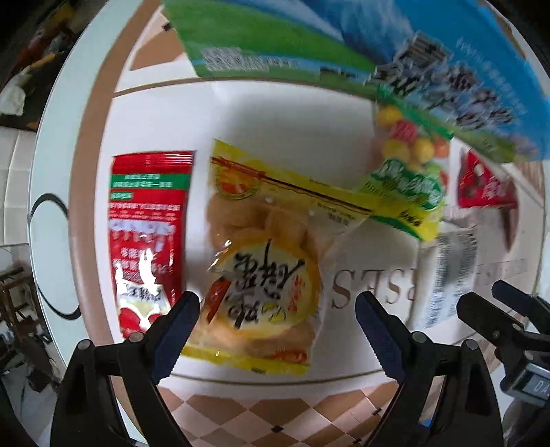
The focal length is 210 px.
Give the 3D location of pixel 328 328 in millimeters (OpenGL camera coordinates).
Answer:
(32, -59, -119)

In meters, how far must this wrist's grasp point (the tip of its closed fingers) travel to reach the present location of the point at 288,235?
0.048

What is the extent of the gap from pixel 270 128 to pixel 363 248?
0.084m

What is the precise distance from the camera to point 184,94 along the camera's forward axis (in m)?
0.094

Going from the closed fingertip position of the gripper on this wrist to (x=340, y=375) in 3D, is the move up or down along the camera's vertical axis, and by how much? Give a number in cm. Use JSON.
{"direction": "down", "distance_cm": 7.0}

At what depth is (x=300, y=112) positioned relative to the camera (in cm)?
10.1

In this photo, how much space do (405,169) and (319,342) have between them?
114 mm

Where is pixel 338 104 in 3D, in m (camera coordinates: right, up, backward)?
(0.036, 0.075, -0.102)

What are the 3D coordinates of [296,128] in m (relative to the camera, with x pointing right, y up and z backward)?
(0.011, 0.056, -0.102)

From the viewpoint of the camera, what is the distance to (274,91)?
0.098m

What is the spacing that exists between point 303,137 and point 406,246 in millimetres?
91

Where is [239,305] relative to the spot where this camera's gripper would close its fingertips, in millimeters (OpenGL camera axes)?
(-17, 1, 35)

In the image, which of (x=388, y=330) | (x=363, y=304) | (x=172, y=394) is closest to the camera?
(x=388, y=330)

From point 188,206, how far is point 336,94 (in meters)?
0.105

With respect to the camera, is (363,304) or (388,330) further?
(363,304)

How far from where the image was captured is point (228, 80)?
93 mm

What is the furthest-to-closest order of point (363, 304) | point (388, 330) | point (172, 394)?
point (172, 394)
point (363, 304)
point (388, 330)

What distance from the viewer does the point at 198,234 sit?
0.105m

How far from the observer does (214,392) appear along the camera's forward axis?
11.9cm

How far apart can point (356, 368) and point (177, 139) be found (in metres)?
0.191

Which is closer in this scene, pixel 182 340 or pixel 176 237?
pixel 182 340

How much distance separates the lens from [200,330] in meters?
0.101

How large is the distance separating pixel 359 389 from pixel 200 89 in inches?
9.51

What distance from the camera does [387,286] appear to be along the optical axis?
0.119m

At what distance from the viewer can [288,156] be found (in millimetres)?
104

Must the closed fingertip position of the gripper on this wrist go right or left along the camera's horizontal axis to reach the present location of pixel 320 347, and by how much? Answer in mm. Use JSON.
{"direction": "right", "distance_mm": 28}

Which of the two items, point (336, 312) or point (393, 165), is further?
point (336, 312)
